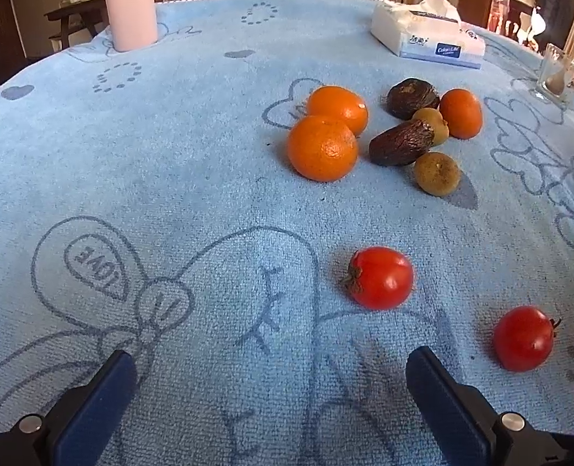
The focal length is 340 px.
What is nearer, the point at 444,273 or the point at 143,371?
the point at 143,371

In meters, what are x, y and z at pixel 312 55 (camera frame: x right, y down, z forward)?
(0.028, -0.183, 0.315)

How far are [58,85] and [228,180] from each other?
0.235 metres

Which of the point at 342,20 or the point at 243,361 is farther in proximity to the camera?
the point at 342,20

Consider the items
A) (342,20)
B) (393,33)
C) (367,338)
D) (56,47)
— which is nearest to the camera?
(367,338)

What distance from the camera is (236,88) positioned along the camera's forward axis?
10.34 inches

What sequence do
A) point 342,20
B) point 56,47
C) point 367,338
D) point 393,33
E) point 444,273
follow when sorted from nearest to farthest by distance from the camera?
point 367,338 < point 444,273 < point 393,33 < point 342,20 < point 56,47

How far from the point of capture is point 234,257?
0.500 feet

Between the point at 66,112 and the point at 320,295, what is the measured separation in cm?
25.3

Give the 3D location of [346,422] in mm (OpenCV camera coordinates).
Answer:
(22, 66, 104)

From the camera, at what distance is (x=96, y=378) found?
8.1 centimetres

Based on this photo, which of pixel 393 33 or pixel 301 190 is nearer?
pixel 301 190

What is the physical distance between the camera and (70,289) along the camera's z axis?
0.441 feet

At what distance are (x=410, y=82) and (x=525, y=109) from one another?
0.550 feet

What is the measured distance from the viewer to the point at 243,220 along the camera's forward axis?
0.551ft

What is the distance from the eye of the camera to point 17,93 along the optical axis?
0.731ft

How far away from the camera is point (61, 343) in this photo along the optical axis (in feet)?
0.378

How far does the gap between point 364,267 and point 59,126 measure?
248mm

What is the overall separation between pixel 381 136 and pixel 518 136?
0.541ft

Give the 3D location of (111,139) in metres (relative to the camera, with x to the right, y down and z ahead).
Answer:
(-0.124, -0.069, 0.213)

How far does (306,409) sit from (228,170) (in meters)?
0.137

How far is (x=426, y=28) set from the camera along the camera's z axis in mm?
315

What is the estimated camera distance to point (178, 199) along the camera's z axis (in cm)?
17.7
